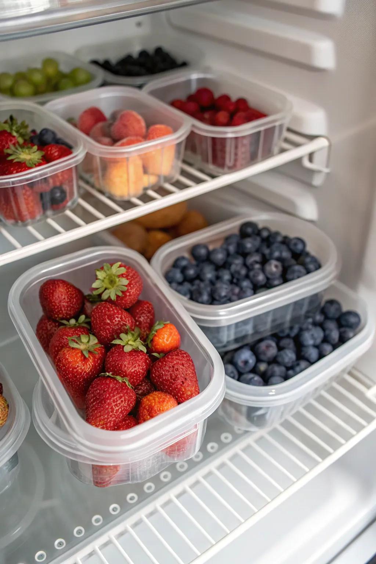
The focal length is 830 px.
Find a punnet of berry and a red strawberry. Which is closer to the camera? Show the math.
Punnet of berry: pixel (241, 266), depth ≈ 62.2 cm
Red strawberry: pixel (80, 366), depth ≈ 49.3 cm
Depths: 49.3 < 62.2
Answer: red strawberry
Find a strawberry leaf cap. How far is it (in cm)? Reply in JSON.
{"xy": [110, 281], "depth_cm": 53.4}
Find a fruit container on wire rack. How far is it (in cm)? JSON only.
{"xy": [69, 419], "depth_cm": 46.4}
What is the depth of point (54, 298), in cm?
53.2
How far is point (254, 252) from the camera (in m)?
0.64
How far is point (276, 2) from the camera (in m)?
0.58
